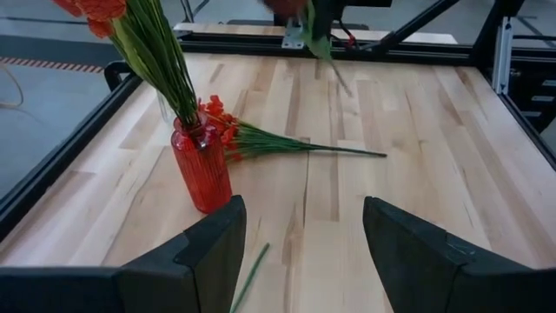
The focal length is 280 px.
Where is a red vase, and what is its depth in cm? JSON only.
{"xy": [197, 146], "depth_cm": 29.3}
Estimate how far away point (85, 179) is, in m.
0.403
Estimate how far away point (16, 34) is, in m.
2.784
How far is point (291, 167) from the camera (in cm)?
41.9
